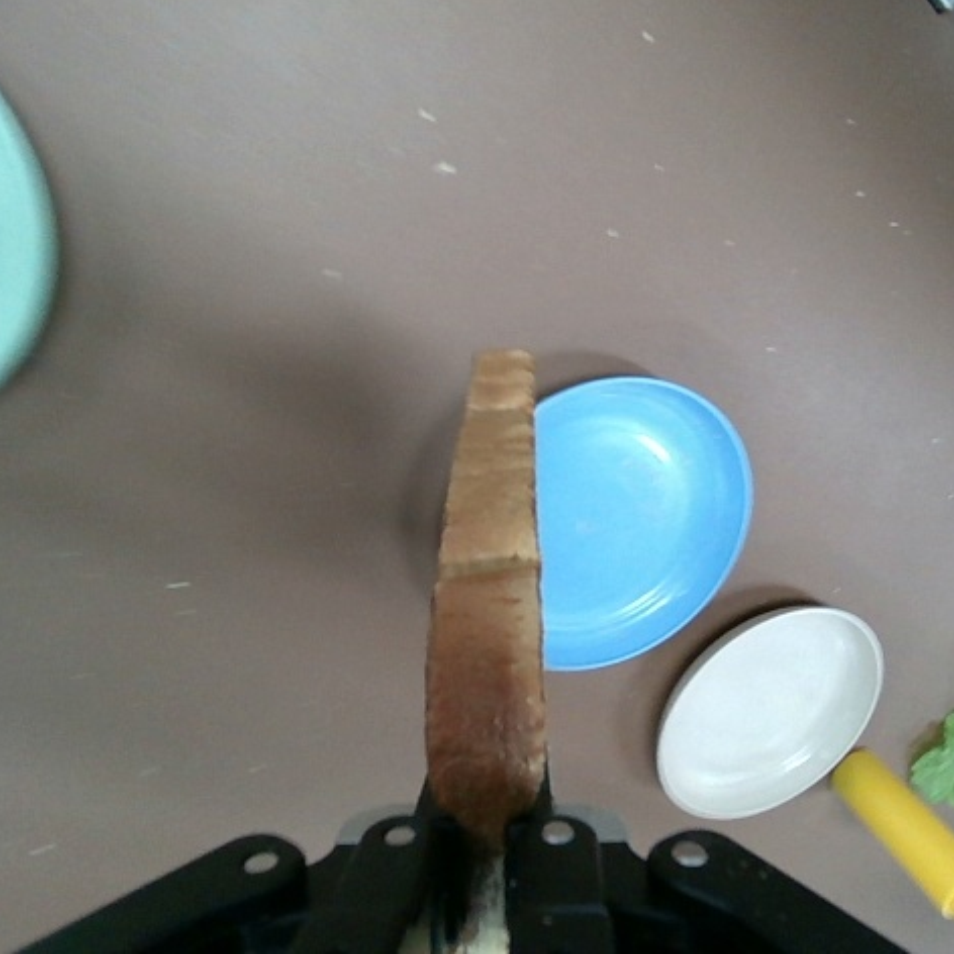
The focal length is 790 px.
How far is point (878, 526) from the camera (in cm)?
59.4
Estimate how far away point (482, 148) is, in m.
0.388
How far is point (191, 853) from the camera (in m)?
0.503
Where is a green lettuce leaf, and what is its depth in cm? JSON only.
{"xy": [950, 773], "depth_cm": 75.8}
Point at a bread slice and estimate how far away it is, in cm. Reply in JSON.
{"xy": [484, 730], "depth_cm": 11.3}
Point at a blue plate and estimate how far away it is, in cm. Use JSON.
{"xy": [641, 463], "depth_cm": 48.7}
